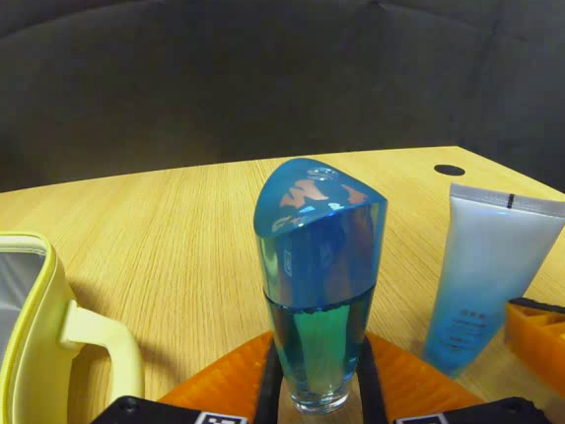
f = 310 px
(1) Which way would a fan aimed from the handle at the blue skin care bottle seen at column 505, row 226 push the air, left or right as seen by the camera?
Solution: right
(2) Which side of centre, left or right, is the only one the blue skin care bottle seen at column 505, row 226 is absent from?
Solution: left
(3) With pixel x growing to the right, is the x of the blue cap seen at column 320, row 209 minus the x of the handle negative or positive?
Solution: positive
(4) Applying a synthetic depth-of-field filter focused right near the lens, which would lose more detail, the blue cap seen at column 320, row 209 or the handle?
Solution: the handle
